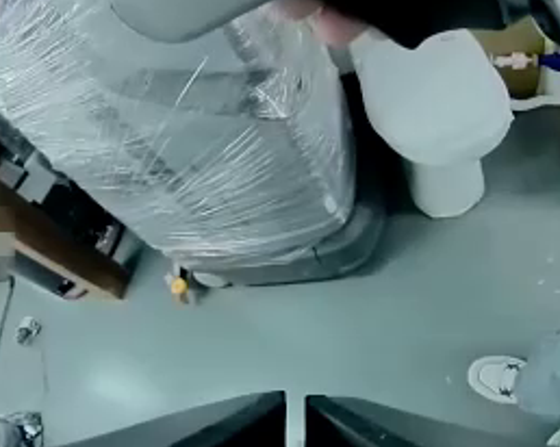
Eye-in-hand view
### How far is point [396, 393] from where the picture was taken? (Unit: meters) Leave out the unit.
0.813

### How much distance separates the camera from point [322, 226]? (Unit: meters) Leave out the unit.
0.865

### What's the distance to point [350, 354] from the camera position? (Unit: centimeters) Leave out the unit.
93.2

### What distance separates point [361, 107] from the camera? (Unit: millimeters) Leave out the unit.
1055

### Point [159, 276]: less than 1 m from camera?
no

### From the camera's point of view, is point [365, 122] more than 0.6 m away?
yes

